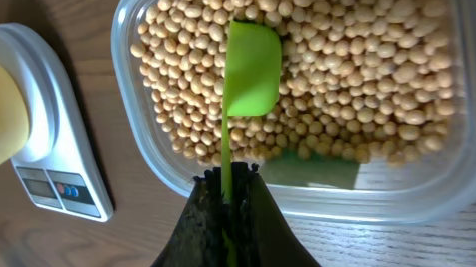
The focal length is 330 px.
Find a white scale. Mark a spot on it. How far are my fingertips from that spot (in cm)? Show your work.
Where the fingertips would meet: at (218, 205), depth ≈ 9.5 cm
White scale: at (54, 162), depth ≈ 34.5 cm
Forward = object depth - fingertip depth = 34.5 - 9.5 = 25.0 cm
Right of the fingertips ≈ -17.5 cm
Down from the fingertips ≈ 4.7 cm
Straight-line distance = √(forward² + right² + down²) = √(25.0² + (-17.5)² + 4.7²) = 30.9 cm
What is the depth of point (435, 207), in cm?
10.7
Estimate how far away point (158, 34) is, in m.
0.166
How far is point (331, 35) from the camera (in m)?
0.142
